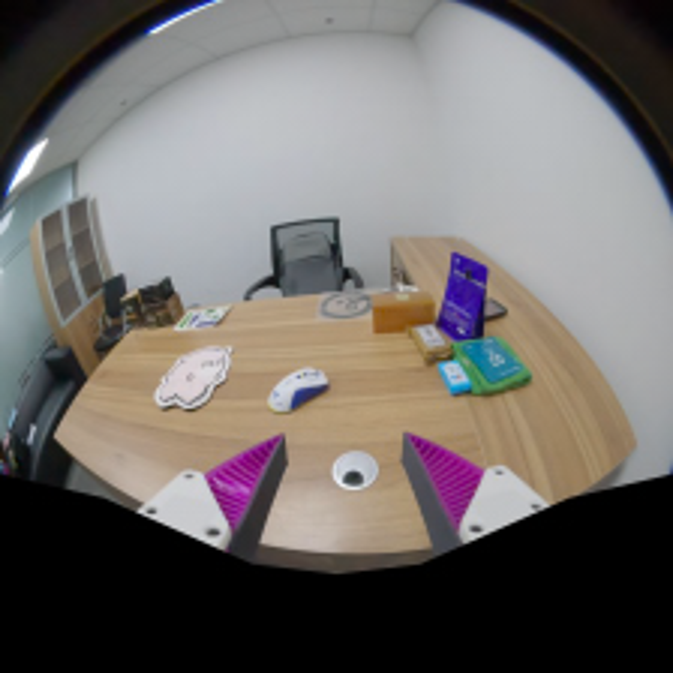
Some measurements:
Question: What's the depth to the wooden table at (362, 407) in mm? A rough figure will do. Use a full sentence. Write 'None' for anything that's not in the picture.
Answer: As far as I can tell, the wooden table at (362, 407) is 452 millimetres from the camera.

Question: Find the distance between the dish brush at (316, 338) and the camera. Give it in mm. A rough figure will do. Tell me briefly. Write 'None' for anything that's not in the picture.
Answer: None

Question: Guess how far point (133, 304) is from the lens. Give it in mm. A rough figure will do. Tell me briefly.
Answer: Point (133, 304) sits 800 millimetres from the camera.

Question: At which pixel can you see a light patterned mouse mat, and how far away, in mm? Write 'None' for anything that's not in the picture.
Answer: (199, 374), 573 millimetres

